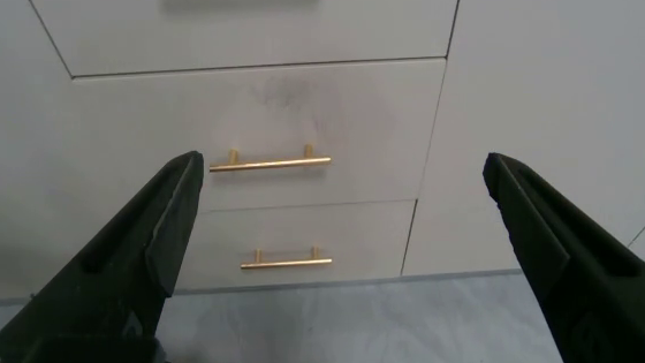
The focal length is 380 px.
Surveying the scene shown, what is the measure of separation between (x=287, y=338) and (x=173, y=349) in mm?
232

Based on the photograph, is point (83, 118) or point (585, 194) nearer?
point (83, 118)

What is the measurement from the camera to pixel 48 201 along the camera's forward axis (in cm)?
52.3

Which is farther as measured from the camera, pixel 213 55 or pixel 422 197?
pixel 422 197

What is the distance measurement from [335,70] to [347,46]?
2.9 cm

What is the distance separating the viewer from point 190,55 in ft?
1.230

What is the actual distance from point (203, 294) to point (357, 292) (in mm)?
343

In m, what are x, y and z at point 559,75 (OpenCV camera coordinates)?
(0.269, -0.121, 0.422)

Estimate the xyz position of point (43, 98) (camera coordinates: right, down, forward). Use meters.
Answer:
(-0.304, -0.090, 0.398)

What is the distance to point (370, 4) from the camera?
0.349 metres

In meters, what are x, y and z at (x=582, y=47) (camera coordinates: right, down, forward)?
(0.278, -0.143, 0.396)

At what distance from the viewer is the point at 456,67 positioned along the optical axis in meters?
0.406

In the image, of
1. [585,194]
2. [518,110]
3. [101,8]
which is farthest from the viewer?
[585,194]

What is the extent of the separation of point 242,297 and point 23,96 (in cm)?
56.4

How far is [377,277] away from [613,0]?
21.49 inches

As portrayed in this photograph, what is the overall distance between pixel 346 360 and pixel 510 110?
0.531m

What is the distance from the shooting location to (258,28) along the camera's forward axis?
36.0 cm

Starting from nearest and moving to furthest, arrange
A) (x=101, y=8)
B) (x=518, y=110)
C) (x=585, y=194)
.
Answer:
(x=101, y=8), (x=518, y=110), (x=585, y=194)

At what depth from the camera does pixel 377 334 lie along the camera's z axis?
0.740 metres

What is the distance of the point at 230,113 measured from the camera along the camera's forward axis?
429 mm

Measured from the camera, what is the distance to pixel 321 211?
572mm

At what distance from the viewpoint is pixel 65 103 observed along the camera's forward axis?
405 mm

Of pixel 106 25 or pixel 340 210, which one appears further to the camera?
pixel 340 210
